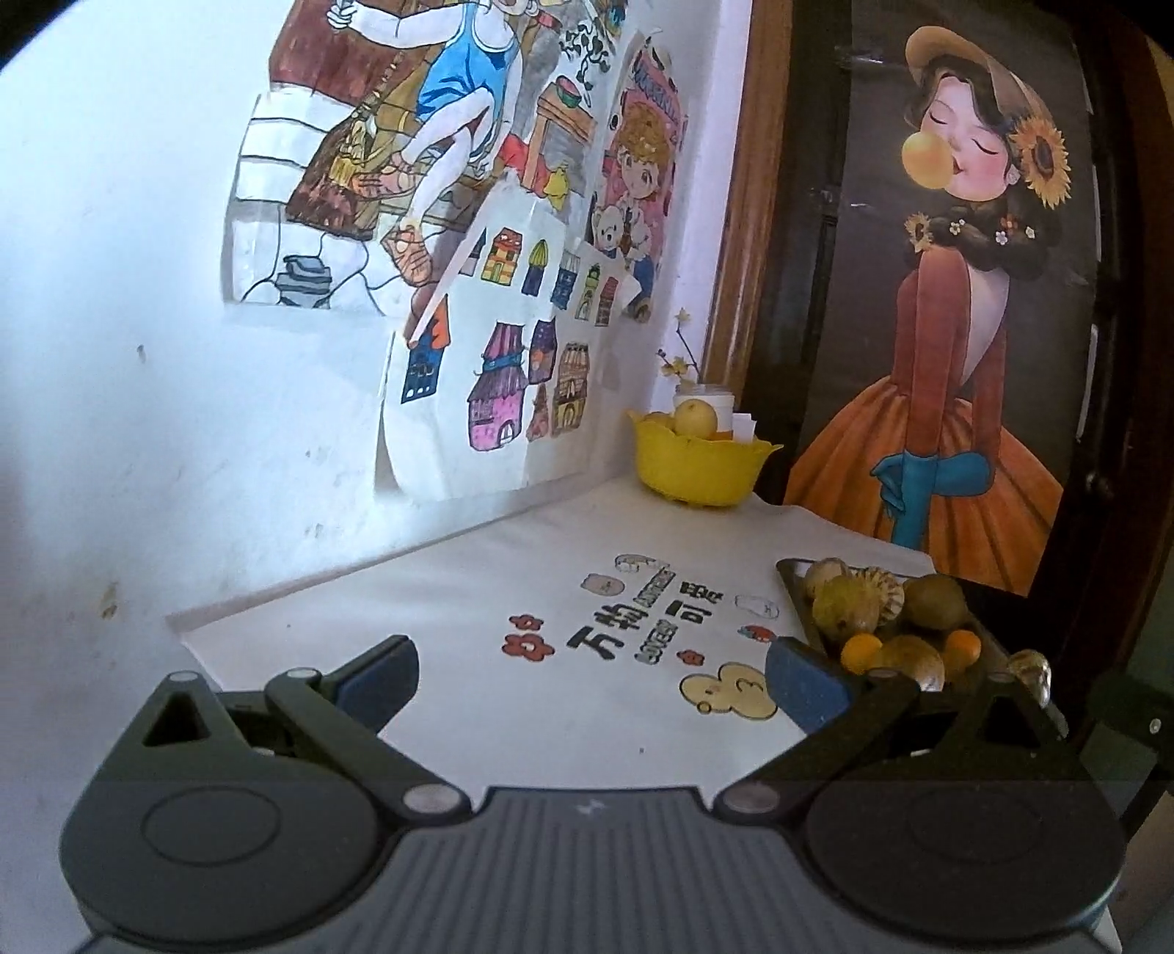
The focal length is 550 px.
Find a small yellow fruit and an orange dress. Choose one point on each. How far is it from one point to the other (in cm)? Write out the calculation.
Small yellow fruit: at (695, 419), depth ≈ 64.6 cm
Orange dress: at (992, 538), depth ≈ 87.4 cm
Offset in the image plane ≈ 70.1 cm
Depth offset = 87.4 - 64.6 = 22.8 cm
Straight-line distance = √(offset in the image plane² + depth offset²) = √(70.1² + 22.8²) = 73.7 cm
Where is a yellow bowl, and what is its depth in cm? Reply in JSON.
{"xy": [695, 472], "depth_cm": 68.3}
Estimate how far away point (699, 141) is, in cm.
74.5
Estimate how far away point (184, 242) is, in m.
0.180
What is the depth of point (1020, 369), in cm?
79.0
